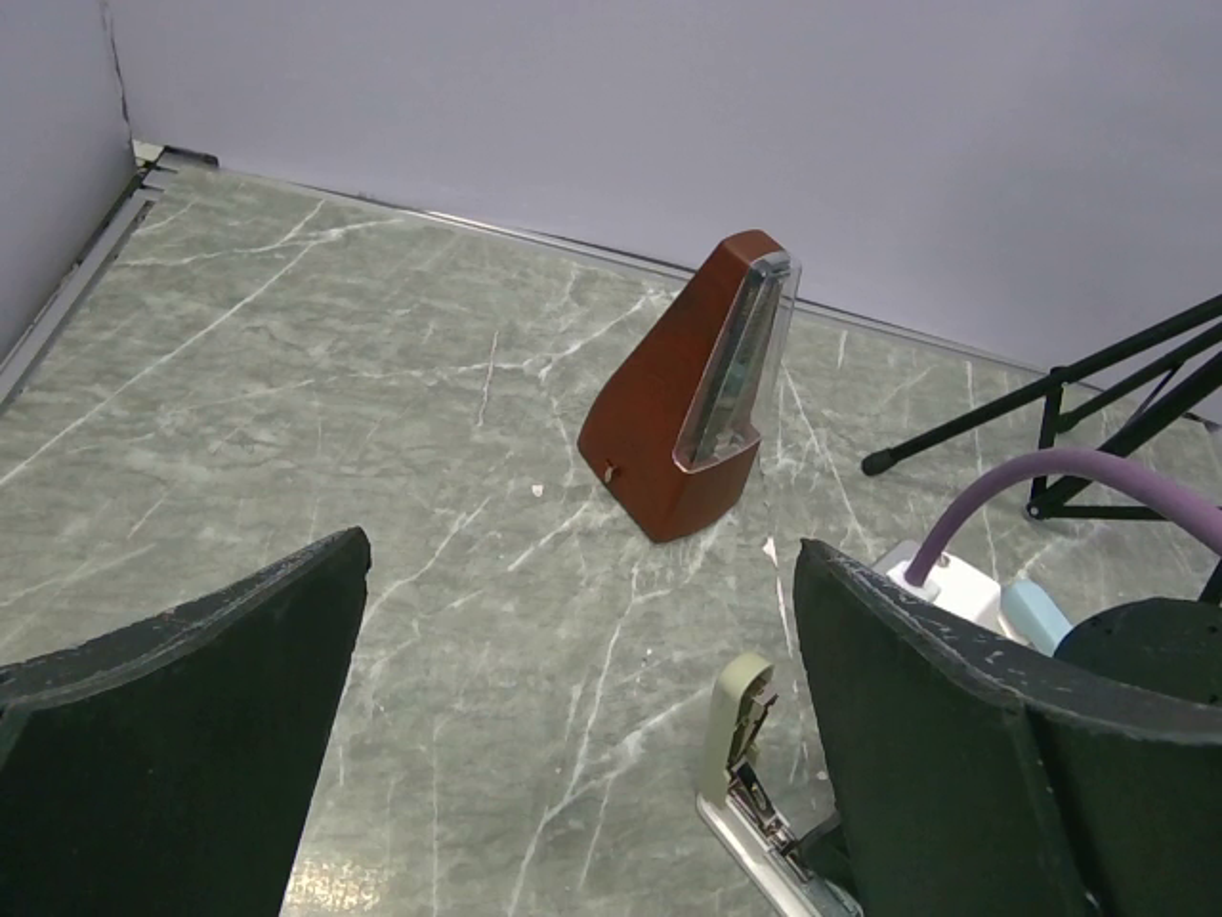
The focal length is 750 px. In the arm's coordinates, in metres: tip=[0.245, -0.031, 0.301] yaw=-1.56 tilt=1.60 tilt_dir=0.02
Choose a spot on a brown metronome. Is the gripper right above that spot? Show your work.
Brown metronome: pixel (669, 438)
Where the gripper would land: (413, 875)
Offset right in the picture ≈ 0.108 m
Offset up in the picture ≈ 0.244 m
Picture right, in the arm's axes = (cos(yaw), sin(yaw)) = (cos(-1.56), sin(-1.56)) = (0.011, -1.000)
Picture up, in the arm's axes = (-sin(yaw), cos(yaw)) = (1.000, 0.011)
Move = offset right × picture right + offset up × picture up = 0.108 × (0.011, -1.000) + 0.244 × (1.000, 0.011) = (0.245, -0.105) m
New position = tip + move = (0.245, -0.031) + (0.245, -0.105) = (0.490, -0.136) m
Length of the move = √(0.245² + (-0.105)²) = 0.267 m
Lined up (within 0.02 m)? 0.267 ≥ 0.02, so no
